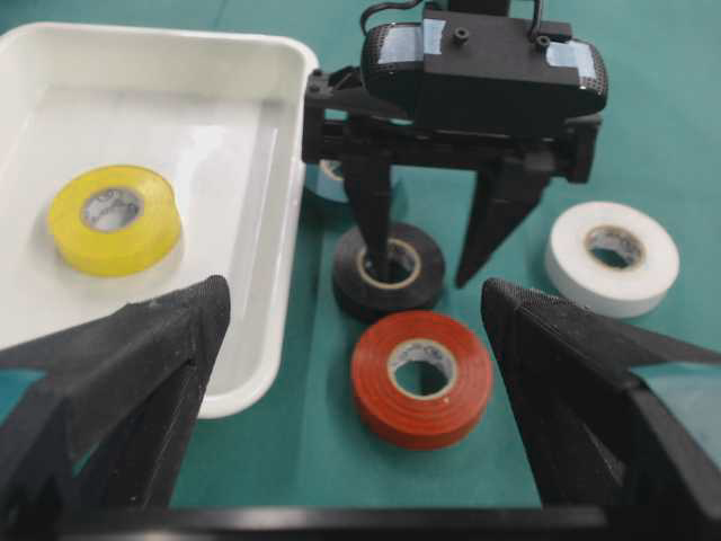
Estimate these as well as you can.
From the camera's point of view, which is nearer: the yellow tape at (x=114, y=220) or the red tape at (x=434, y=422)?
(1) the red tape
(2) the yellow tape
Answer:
1
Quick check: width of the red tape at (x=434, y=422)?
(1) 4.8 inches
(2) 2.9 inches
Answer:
2
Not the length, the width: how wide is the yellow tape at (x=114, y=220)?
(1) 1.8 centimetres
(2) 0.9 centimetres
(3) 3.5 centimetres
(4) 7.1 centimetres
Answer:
4
